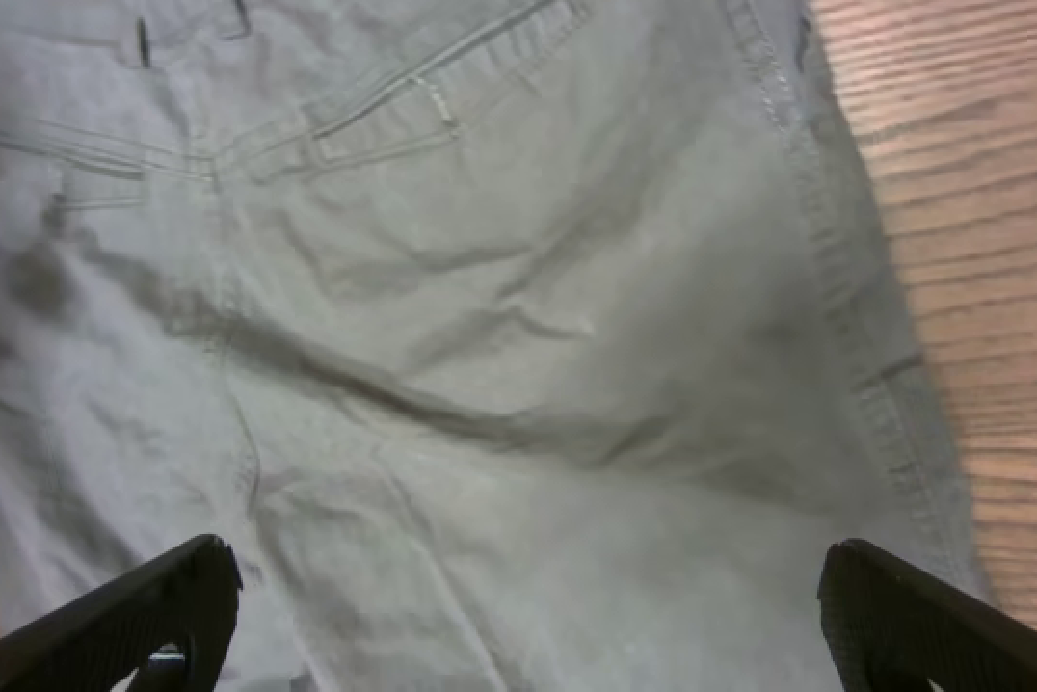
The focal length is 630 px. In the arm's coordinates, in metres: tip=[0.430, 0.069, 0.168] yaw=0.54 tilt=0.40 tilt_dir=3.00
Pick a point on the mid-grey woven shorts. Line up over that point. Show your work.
Mid-grey woven shorts: pixel (425, 307)
Going straight down, the gripper lands at: (663, 356)
Offset right in the picture ≈ -0.111 m
Offset up in the picture ≈ 0.015 m
Picture right, in the arm's axes = (cos(yaw), sin(yaw)) = (cos(0.54), sin(0.54)) = (0.858, 0.514)
Picture up, in the arm's axes = (-sin(yaw), cos(yaw)) = (-0.514, 0.858)
Move = offset right × picture right + offset up × picture up = -0.111 × (0.858, 0.514) + 0.015 × (-0.514, 0.858) = (-0.103, -0.044) m
New position = tip + move = (0.430, 0.069) + (-0.103, -0.044) = (0.327, 0.025) m
Length of the move = √((-0.103)² + (-0.044)²) = 0.112 m
Already lined up (within 0.02 m)? 0.112 ≥ 0.02, so no
